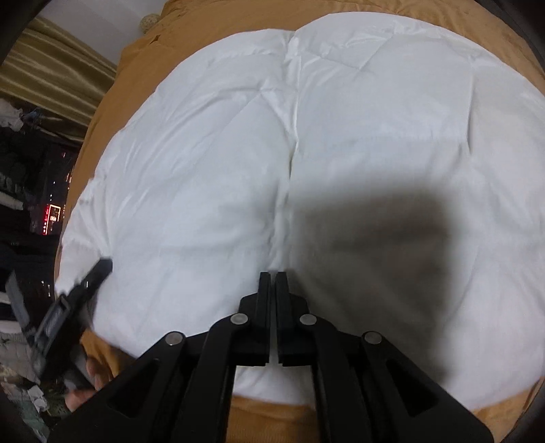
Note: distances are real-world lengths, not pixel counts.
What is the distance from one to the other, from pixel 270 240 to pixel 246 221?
19mm

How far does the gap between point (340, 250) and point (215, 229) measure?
3.06 inches

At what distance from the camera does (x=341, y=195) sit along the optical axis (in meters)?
0.12

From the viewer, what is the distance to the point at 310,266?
119 mm

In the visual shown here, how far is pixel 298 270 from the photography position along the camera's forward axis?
0.397 ft

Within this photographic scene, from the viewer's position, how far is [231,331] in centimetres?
6.7

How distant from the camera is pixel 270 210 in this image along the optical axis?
129 millimetres

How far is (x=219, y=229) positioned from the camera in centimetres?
13.0

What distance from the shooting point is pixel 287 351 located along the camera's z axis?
6.3cm

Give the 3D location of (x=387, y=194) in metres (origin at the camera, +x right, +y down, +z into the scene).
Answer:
(0.067, -0.018, 0.105)

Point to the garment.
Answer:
(340, 119)

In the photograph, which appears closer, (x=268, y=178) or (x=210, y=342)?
(x=210, y=342)

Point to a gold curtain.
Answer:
(51, 68)

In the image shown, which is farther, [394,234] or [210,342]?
[394,234]

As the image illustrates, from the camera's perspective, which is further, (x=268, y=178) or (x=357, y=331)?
(x=268, y=178)

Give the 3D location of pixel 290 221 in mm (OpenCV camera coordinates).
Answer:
(13, -2, 130)

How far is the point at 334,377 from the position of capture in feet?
0.15

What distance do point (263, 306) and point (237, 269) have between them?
0.04 m

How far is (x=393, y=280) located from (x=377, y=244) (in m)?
0.02
